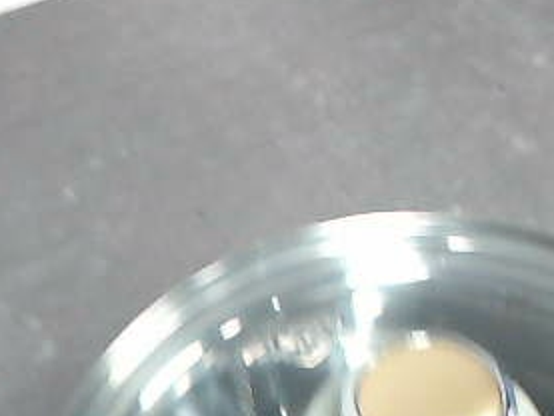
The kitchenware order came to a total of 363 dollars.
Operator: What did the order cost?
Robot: The order cost 363 dollars.
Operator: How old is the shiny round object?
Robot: I can't tell its age from the photo.
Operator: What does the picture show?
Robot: A blurry view of a shiny, round silvery object with a tan round piece in it, on a dark grey surface.
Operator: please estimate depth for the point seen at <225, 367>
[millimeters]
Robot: 336
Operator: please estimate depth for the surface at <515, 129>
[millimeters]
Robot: 595
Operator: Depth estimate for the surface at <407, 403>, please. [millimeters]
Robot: 235
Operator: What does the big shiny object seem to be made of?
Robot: Polished metal, it seems
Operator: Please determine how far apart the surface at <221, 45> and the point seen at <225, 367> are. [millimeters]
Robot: 392
